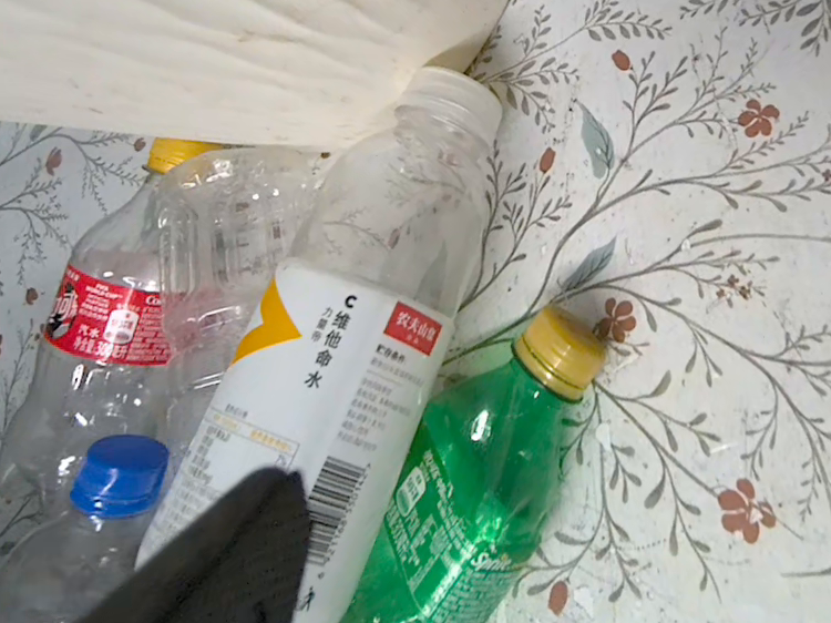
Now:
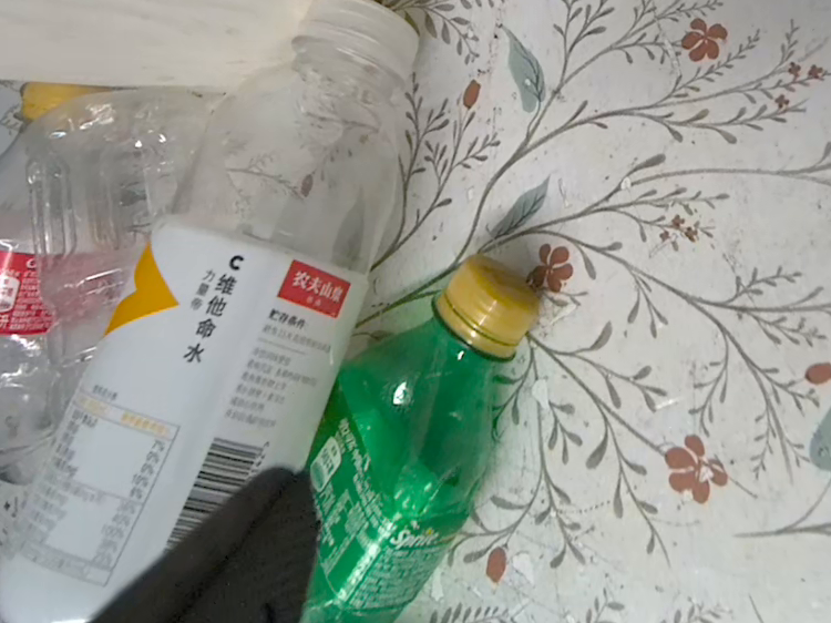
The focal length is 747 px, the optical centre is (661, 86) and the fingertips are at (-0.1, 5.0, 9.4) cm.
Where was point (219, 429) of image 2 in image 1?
[332, 449]
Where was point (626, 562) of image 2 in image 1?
[680, 598]
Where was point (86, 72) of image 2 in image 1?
[217, 132]
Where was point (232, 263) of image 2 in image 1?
[347, 302]
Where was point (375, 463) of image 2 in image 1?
[456, 492]
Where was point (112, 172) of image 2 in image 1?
[231, 220]
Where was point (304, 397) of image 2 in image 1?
[400, 425]
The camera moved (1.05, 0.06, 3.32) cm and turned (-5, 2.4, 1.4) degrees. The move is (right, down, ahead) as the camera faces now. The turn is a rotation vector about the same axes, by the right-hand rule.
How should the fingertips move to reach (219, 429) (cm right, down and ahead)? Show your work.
In image 1: (332, 449)
Lens distortion: small
With the camera's turn undone = (332, 449) rotated by (5, -2.4, -1.4) degrees = (315, 385)
Shift in x = 315 - 219 = 96 px
Pixels from centre = 315 - 661 = -346 px
Depth = (focal length · move right - pixels from centre · move ahead) / shift = (747 · 1.05 - (-346) · 3.32) / 96 = (784.35 - (-1148.72)) / 96 = 1933.07 / 96 = 20.1 cm
Right of the camera ≈ -11.9 cm
Down from the camera ≈ 8.7 cm
From the fingertips = (right, down, depth) - fingertips = (-11.9, 8.7, 20.1) - (-0.1, 5.0, 9.4) = (-11.8, 3.7, 10.7) cm
Is that point where the fingertips would close? no
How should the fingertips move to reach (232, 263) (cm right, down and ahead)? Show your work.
In image 1: (347, 302)
Lens distortion: small
With the camera's turn undone = (347, 302) rotated by (5, -2.4, -1.4) degrees = (321, 244)
Shift in x = 321 - 232 = 89 px
Pixels from centre = 321 - 661 = -340 px
Depth = (focal length · move right - pixels from centre · move ahead) / shift = (747 · 1.05 - (-340) · 3.32) / 89 = (784.35 - (-1128.8)) / 89 = 1913.15 / 89 = 21.5 cm
Right of the camera ≈ -12.3 cm
Down from the camera ≈ 4.8 cm
From the fingertips = (right, down, depth) - fingertips = (-12.3, 4.8, 21.5) - (-0.1, 5.0, 9.4) = (-12.2, -0.2, 12.1) cm
Is that point where the fingertips would close? no
